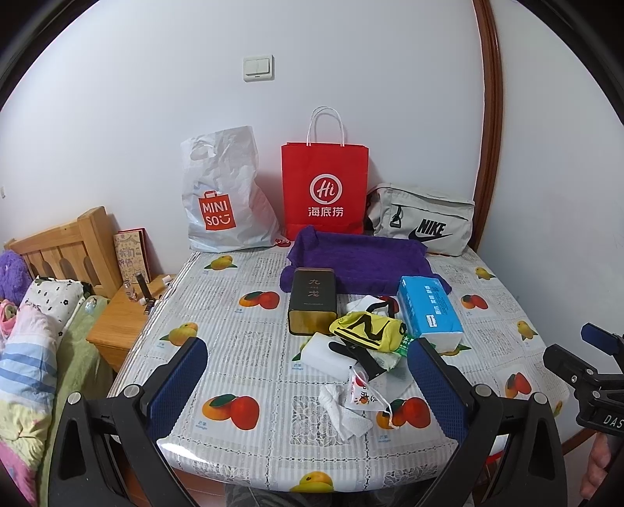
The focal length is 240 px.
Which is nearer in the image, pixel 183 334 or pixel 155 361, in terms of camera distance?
pixel 155 361

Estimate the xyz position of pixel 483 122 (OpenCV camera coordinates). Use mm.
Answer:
(646, -550, 576)

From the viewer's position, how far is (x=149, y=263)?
83.8 centimetres

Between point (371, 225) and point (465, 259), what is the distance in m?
0.330

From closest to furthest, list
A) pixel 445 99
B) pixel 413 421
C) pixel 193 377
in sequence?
1. pixel 193 377
2. pixel 413 421
3. pixel 445 99

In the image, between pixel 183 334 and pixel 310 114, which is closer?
pixel 183 334

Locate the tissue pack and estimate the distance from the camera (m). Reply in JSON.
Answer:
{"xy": [428, 310], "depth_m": 0.377}

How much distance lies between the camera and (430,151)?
2.164ft

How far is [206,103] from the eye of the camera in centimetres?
54.8

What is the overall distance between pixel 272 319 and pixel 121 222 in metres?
0.790

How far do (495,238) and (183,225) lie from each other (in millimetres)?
1151

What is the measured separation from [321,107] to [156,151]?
21.68 inches

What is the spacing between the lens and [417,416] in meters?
0.273

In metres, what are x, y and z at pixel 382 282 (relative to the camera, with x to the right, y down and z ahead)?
(0.155, 0.023, 0.483)

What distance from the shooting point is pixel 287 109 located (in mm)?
584

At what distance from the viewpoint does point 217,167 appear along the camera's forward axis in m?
0.483

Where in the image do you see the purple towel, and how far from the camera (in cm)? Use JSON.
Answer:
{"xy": [357, 259], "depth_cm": 61.2}

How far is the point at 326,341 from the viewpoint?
13.93 inches

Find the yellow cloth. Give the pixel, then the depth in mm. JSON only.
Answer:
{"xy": [367, 329], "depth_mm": 346}

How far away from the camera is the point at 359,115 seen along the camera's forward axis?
1.971 ft
